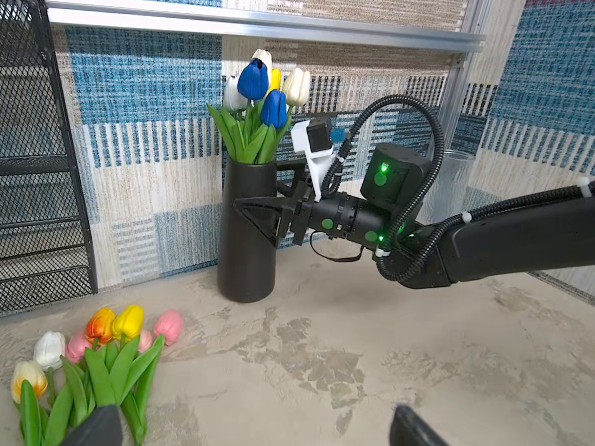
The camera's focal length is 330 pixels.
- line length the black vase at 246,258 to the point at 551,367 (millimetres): 444
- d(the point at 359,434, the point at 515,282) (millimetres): 476
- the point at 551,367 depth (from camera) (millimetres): 495
